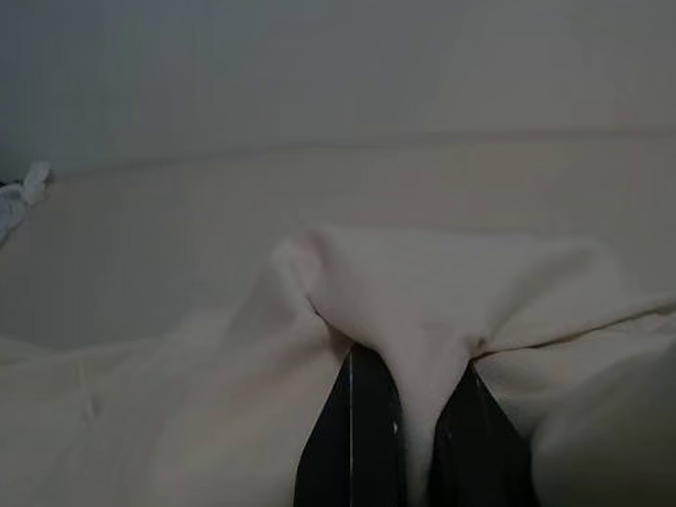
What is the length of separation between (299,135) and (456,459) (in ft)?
2.764

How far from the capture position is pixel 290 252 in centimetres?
13.1

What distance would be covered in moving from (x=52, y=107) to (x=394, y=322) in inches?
37.22

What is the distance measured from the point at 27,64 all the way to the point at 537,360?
3.114ft

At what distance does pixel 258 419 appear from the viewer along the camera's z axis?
99 mm

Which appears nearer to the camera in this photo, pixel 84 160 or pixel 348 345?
pixel 348 345

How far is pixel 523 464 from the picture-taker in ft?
0.222

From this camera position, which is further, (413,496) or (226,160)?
(226,160)

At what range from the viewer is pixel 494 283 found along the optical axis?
11.8 centimetres

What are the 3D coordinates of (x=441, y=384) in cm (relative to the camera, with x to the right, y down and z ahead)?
(1.5, 1.9, 7.9)

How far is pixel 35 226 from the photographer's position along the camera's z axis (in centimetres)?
85.8

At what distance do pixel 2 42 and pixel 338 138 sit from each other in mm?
514

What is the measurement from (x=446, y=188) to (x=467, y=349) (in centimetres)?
71.1

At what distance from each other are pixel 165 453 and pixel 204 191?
30.76 inches

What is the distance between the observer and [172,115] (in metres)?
0.878

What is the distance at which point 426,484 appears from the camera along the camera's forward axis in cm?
7.3

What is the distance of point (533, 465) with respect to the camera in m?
0.067

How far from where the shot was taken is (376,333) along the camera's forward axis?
0.093 meters

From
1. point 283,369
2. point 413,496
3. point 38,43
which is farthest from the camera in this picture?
point 38,43

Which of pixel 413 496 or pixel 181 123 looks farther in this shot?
pixel 181 123

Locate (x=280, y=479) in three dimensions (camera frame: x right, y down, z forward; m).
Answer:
(-0.009, 0.035, 0.085)

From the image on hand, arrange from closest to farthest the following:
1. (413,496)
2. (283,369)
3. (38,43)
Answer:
(413,496), (283,369), (38,43)

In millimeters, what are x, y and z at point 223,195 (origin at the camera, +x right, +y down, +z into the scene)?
(-169, -85, 828)
